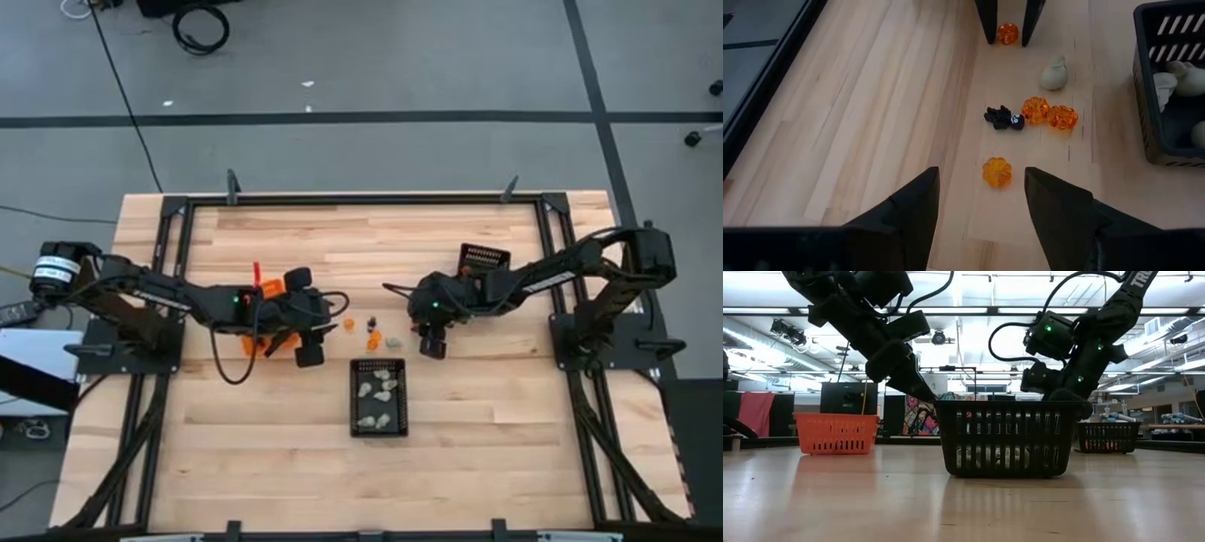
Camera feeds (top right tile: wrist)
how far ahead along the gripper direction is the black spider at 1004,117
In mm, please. Looks like 105 millimeters.
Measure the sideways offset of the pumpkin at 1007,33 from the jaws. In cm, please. Maybe 3.3 centimeters to the right.
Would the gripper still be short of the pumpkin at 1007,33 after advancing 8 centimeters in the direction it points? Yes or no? Yes.
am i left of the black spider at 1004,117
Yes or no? Yes.
